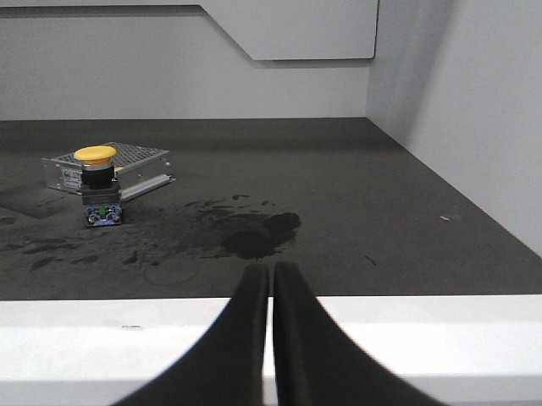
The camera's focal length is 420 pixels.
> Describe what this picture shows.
A black part with a yellow cap and a grey metal piece sit on a dark, stained surface with pale walls around it, and a blurry dark shape rises in the foreground.
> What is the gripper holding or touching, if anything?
Nothing that can be seen.
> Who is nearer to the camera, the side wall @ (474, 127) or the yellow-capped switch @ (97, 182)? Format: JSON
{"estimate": "yellow-capped switch"}
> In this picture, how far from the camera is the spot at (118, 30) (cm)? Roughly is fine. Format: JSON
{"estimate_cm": 91}
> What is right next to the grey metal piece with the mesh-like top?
A small black part with a round yellow cap is standing right next to it.
